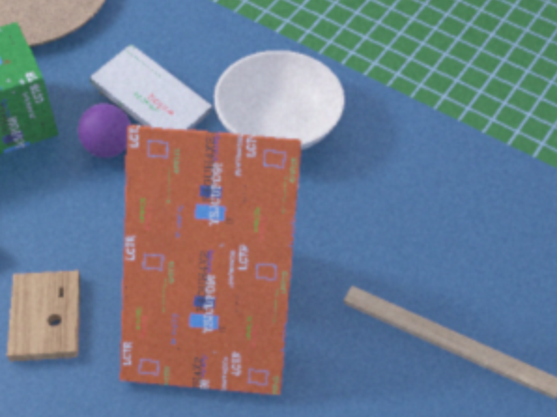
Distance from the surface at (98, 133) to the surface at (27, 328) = 8.6 in
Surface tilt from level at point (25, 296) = 0 degrees
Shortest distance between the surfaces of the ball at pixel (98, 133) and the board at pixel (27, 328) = 5.4 in
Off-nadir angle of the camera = 36 degrees
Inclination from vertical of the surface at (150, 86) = 80 degrees
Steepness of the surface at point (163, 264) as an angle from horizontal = 49 degrees
